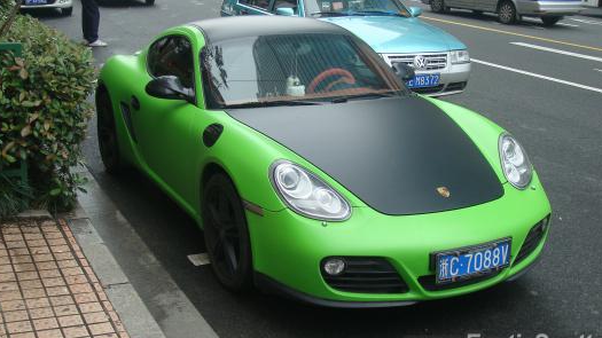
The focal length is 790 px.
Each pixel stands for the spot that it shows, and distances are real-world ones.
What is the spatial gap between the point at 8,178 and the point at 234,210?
1.84 m

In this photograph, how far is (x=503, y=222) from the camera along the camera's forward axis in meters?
3.98

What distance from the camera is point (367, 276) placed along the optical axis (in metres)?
3.77

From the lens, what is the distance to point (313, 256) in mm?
3728

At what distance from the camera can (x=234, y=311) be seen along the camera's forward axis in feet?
13.9

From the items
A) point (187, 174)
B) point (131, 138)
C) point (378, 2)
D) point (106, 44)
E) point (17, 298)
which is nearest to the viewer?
point (17, 298)

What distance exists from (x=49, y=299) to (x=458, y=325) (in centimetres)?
209

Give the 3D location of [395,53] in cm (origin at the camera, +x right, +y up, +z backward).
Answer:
(107, 131, -896)

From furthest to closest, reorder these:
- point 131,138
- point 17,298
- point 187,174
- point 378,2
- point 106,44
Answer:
point 106,44 > point 378,2 > point 131,138 > point 187,174 > point 17,298

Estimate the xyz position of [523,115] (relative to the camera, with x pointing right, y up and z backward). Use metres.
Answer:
(2.60, 0.63, -9.23)

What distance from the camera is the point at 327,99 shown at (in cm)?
497

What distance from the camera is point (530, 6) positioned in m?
18.8

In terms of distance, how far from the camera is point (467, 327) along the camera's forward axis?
4.06m

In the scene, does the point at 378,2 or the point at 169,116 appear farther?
the point at 378,2

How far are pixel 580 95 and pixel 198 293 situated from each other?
7.60 meters

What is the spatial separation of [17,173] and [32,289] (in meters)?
1.28

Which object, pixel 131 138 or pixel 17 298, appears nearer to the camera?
pixel 17 298

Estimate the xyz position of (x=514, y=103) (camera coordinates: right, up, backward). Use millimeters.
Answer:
(2681, 822, -9917)

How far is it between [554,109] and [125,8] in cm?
1360

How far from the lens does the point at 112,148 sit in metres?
6.37

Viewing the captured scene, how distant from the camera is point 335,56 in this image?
209 inches

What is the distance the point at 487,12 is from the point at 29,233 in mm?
17238

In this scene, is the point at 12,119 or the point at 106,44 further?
the point at 106,44
